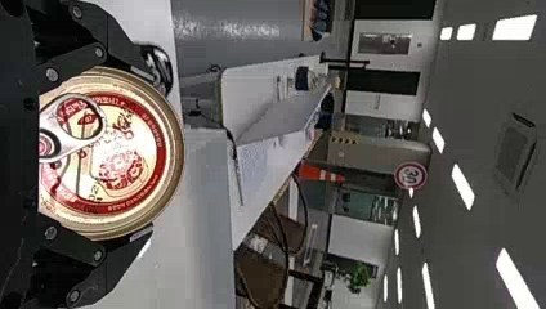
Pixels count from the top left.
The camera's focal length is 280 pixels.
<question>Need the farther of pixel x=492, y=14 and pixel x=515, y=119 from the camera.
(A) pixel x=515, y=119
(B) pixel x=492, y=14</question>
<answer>B</answer>
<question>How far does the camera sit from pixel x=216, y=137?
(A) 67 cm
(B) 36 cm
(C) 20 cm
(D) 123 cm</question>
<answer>B</answer>
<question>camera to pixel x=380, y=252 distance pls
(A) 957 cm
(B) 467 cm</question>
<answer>A</answer>
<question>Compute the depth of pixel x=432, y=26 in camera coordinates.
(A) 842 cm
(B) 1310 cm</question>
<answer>A</answer>
